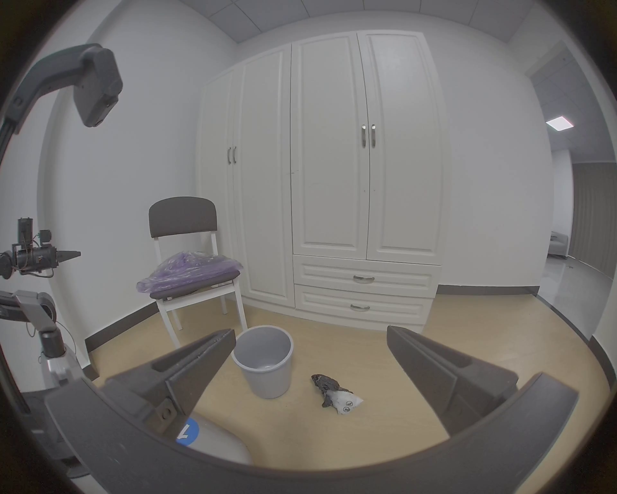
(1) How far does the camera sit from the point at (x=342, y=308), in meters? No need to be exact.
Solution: 0.93 meters
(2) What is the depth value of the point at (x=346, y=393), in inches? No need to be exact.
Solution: 19 inches
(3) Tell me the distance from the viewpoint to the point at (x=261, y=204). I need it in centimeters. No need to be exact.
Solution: 93 centimeters
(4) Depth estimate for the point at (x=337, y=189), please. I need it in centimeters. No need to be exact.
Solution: 78 centimeters
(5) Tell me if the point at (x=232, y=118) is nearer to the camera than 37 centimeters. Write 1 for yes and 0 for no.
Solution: 0
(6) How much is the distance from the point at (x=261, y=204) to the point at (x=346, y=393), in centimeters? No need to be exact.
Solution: 100 centimeters
